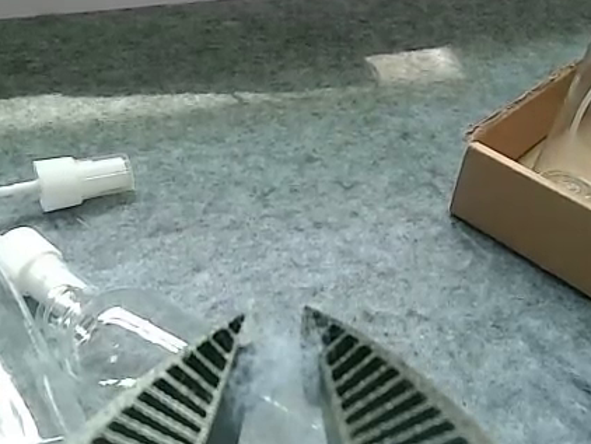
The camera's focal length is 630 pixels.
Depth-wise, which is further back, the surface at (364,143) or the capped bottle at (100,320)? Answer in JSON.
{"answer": "surface at (364,143)"}
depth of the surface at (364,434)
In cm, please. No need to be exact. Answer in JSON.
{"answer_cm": 10}
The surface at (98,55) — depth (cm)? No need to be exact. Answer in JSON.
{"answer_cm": 39}
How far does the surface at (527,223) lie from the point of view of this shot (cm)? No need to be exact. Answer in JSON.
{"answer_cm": 27}
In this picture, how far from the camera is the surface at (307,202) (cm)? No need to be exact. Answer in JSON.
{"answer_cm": 30}
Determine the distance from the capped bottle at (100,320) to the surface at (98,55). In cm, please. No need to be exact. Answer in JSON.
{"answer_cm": 20}
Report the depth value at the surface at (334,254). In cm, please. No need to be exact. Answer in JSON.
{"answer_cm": 28}
